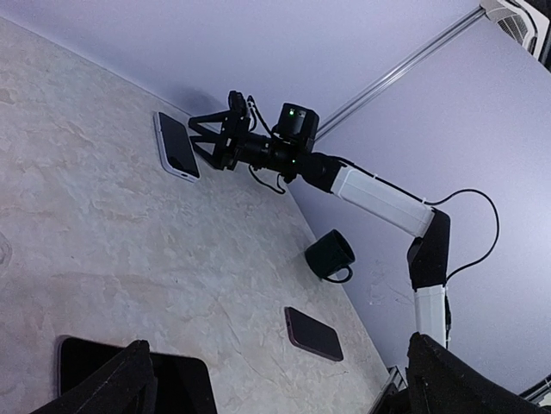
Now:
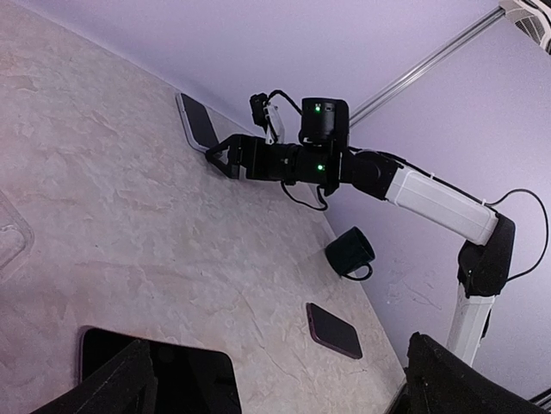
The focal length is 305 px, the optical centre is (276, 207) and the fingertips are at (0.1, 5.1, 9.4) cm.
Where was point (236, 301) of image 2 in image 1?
[212, 307]
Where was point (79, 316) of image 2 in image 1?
[57, 326]
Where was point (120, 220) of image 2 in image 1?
[96, 231]
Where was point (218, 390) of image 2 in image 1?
[193, 395]
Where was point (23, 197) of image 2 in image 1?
[1, 212]
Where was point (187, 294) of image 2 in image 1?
[162, 302]
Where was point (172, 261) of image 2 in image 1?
[147, 270]
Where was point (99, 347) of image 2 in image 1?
[77, 356]
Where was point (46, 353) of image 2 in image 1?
[26, 362]
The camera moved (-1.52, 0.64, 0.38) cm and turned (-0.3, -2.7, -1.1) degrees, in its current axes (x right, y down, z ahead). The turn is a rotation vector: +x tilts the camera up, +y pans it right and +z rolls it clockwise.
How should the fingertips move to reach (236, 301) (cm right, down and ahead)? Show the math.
Match in image 1: (212, 307)
Lens distortion: too large to triangulate
Depth ≈ 34.5 cm
Right of the camera ≈ -4.7 cm
Down from the camera ≈ 11.0 cm
Offset = (right, down, depth) − fingertips = (-4.7, 11.0, 34.5) − (0.1, 5.1, 9.4) = (-4.8, 5.9, 25.1) cm
Would closing now pinch that exact spot? no
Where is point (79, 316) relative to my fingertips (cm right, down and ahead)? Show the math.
Match in image 1: (57, 326)
Lens distortion: too large to triangulate
Depth ≈ 18.5 cm
Right of the camera ≈ -14.7 cm
Down from the camera ≈ 8.1 cm
Offset = (right, down, depth) − fingertips = (-14.7, 8.1, 18.5) − (0.1, 5.1, 9.4) = (-14.8, 3.0, 9.1) cm
Would closing now pinch that exact spot? no
